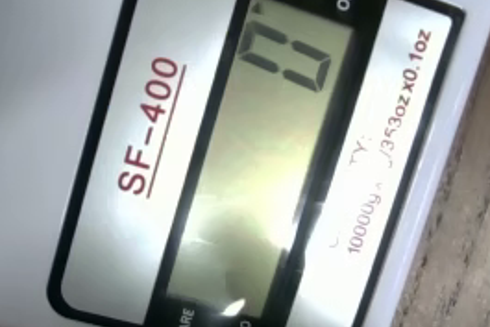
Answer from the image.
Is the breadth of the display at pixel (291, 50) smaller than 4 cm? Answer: Yes
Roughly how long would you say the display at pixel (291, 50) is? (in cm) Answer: 5.1
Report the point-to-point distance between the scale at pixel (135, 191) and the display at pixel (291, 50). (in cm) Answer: 3.5
